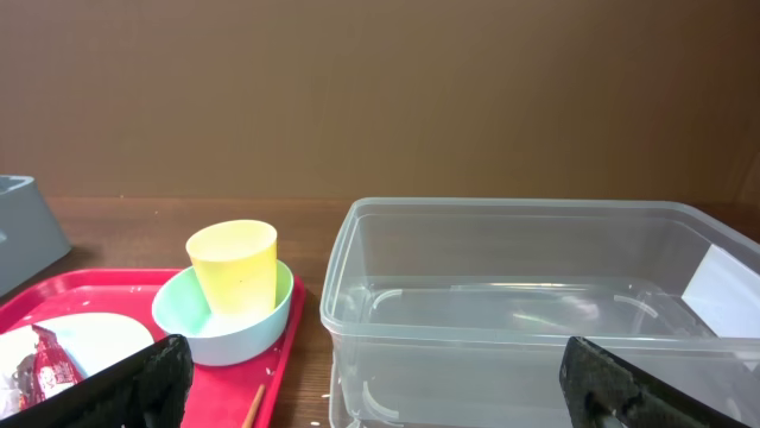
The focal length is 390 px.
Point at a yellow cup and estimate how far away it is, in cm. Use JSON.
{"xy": [230, 249], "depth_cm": 33.6}
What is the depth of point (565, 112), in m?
0.547
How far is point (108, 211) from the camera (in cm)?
61.0
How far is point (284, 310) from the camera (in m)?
0.341
